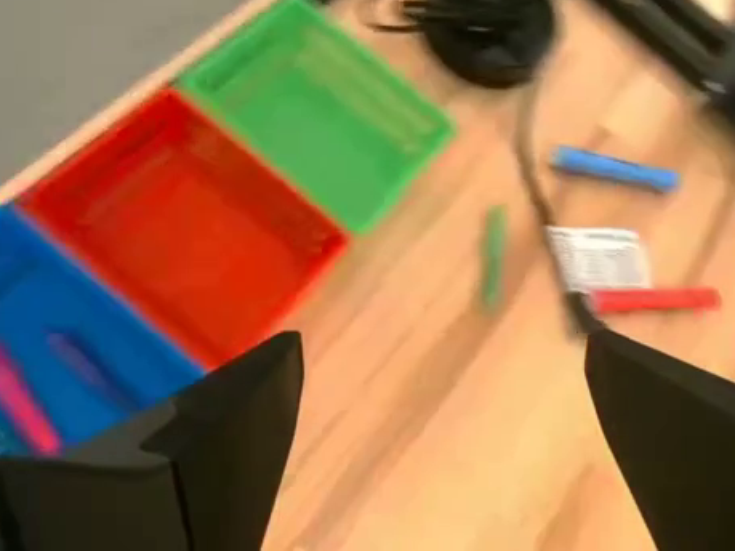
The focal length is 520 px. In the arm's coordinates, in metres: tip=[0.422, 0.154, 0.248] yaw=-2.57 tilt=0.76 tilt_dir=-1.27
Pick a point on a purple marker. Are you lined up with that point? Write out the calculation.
Purple marker: at (87, 365)
Going straight down, the gripper lands at: (324, 434)
Error right in the image ≈ -0.145 m
Error up in the image ≈ 0.035 m
Image right, in the arm's axes = (cos(yaw), sin(yaw)) = (cos(-2.57), sin(-2.57)) = (-0.841, -0.541)
Image up, in the arm's axes = (-sin(yaw), cos(yaw)) = (0.541, -0.841)
Move = error right * image right + error up * image up = -0.145 * (-0.841, -0.541) + 0.035 * (0.541, -0.841) = (0.141, 0.049) m
New position = tip + move = (0.422, 0.154) + (0.141, 0.049) = (0.563, 0.203) m
Length of the move = sqrt(0.141^2 + 0.049^2) = 0.149 m
Lined up (within 0.02 m)? 0.149 >= 0.02, so no
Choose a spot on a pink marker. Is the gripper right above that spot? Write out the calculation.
Pink marker: at (12, 394)
Going straight down, the gripper lands at: (324, 434)
Error right in the image ≈ -0.179 m
Error up in the image ≈ 0.017 m
Image right, in the arm's axes = (cos(yaw), sin(yaw)) = (cos(-2.57), sin(-2.57)) = (-0.841, -0.541)
Image up, in the arm's axes = (-sin(yaw), cos(yaw)) = (0.541, -0.841)
Move = error right * image right + error up * image up = -0.179 * (-0.841, -0.541) + 0.017 * (0.541, -0.841) = (0.160, 0.083) m
New position = tip + move = (0.422, 0.154) + (0.160, 0.083) = (0.582, 0.237) m
Length of the move = sqrt(0.160^2 + 0.083^2) = 0.180 m
Lined up (within 0.02 m)? 0.180 >= 0.02, so no
